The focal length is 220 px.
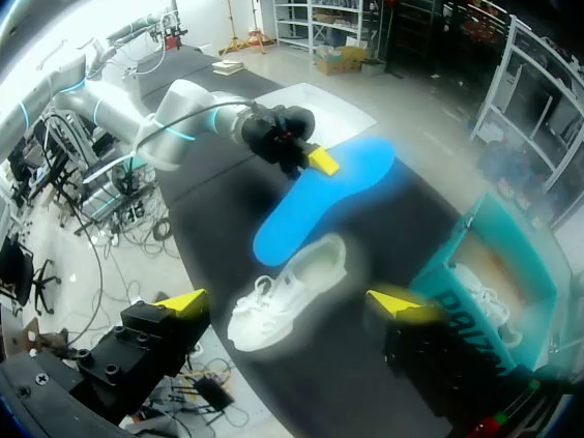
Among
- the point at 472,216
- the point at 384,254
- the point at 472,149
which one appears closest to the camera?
the point at 472,216

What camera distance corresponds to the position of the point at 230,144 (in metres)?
0.713

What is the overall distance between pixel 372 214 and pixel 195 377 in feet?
3.671

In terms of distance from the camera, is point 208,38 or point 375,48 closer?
point 375,48

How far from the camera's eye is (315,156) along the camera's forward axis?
0.282 metres

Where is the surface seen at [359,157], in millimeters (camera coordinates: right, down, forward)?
(96, -86, 292)

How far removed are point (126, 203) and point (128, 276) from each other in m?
0.688

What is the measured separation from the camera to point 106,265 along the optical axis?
4.184ft

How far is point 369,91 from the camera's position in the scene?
7.803 feet

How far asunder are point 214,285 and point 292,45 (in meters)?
5.139

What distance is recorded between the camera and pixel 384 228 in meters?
0.518

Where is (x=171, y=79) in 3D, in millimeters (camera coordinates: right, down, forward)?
(-939, -1085, 1257)

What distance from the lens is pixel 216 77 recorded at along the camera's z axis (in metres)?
1.115

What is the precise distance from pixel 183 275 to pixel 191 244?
2.991 ft

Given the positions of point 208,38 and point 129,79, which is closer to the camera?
point 129,79

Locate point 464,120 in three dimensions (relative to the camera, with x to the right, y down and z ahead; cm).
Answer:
(244.0, -136.7, 213.2)

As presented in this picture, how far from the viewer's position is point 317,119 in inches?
23.96

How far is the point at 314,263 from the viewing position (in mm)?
408

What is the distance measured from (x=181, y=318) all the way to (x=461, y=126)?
3.246 m

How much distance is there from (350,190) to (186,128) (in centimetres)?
31.5

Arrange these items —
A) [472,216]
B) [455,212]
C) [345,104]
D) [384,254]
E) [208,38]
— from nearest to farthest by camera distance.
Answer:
[472,216] < [384,254] < [455,212] < [345,104] < [208,38]

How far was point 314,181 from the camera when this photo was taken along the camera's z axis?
0.287 m
